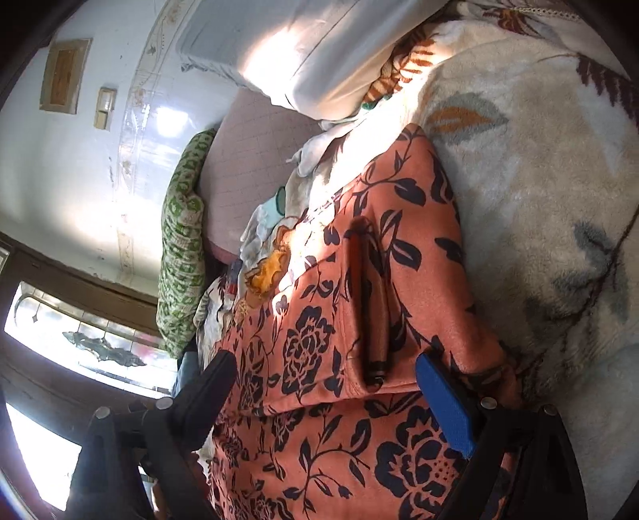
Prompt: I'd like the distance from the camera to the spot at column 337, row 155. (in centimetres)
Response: The spot at column 337, row 155 sits about 28.7 cm away.

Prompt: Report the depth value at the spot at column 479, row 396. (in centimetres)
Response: I'd estimate 7.4 cm.

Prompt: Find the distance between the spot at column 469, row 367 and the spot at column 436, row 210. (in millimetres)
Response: Roughly 85 mm in a straight line.

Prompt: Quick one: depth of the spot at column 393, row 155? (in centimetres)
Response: 15.9 cm or so.

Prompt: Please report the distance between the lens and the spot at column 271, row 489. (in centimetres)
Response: Roughly 17.3 cm from the viewpoint.

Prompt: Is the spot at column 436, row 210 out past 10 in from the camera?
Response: nope

